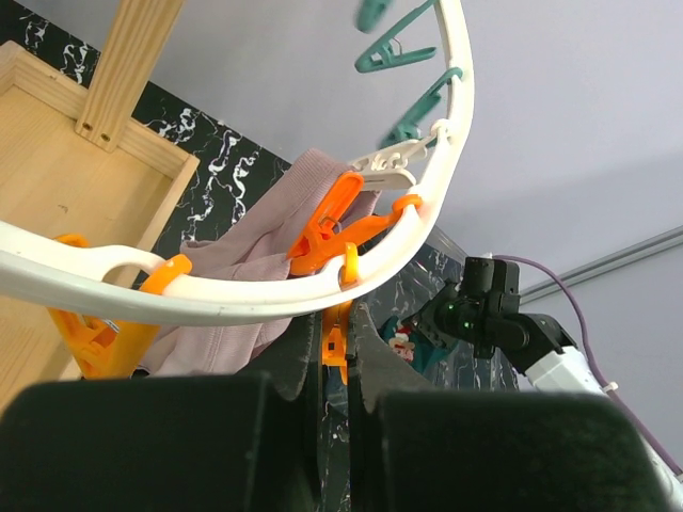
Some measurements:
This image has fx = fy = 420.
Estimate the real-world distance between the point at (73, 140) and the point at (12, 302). 21.8 centimeters.
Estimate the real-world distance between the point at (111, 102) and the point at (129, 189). 10.7 centimeters.
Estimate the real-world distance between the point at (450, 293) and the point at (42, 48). 65.5 centimeters.
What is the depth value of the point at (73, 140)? 51.0 centimeters.
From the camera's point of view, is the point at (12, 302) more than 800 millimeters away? No.
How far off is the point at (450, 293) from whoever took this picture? 63.0 centimeters.
